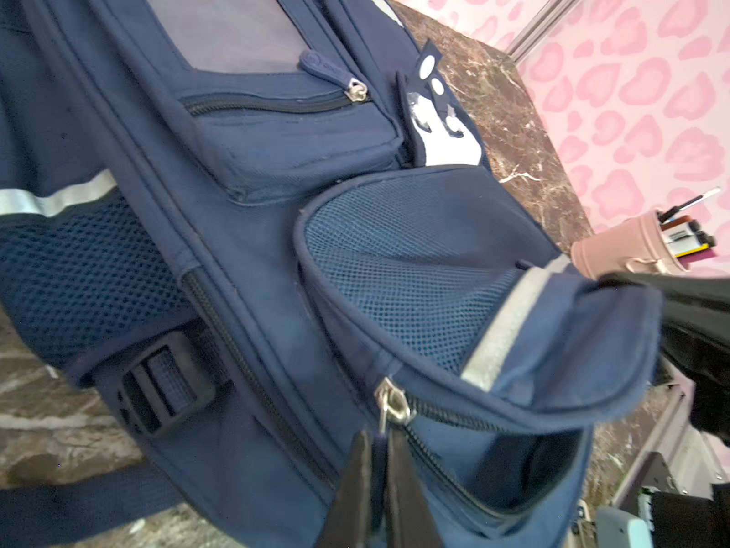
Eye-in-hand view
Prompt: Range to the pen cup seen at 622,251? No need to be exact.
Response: 44 cm

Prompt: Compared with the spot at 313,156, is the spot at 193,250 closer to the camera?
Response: yep

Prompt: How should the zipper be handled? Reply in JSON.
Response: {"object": "zipper", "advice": ["grip the pull tab", "pull gently along the track", "keep fabric clear of the teeth", "stop if it snags"]}

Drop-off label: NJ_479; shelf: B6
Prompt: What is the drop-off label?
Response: The drop-off label is NJ_479.

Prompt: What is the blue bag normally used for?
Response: It is normally used for carrying belongings.

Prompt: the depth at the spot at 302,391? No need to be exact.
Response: 11 cm

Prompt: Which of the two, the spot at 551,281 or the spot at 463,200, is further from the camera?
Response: the spot at 463,200

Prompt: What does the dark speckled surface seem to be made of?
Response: It looks like polished stone, such as marble, or an imitation of it.

